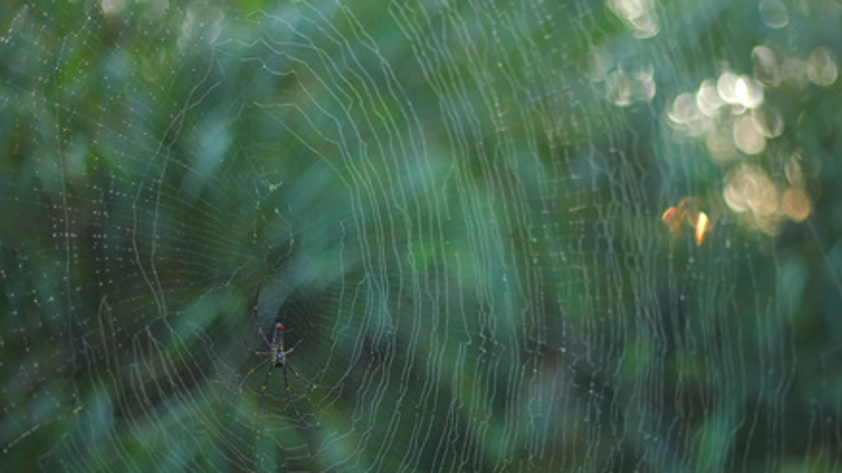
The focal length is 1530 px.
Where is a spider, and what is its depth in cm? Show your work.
Location: (273, 362)
Endpoints: (258, 293), (300, 420)
Span in the image = √((300 - 258)² + (420 - 293)²) = 134 px
Physical span ≈ 8.5 cm
Depth = focal length · physical span / span in the image = 1530 · 8.5 / 134 = 97.1 cm
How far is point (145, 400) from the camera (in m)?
0.901
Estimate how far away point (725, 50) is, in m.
1.000
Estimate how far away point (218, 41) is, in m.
0.890
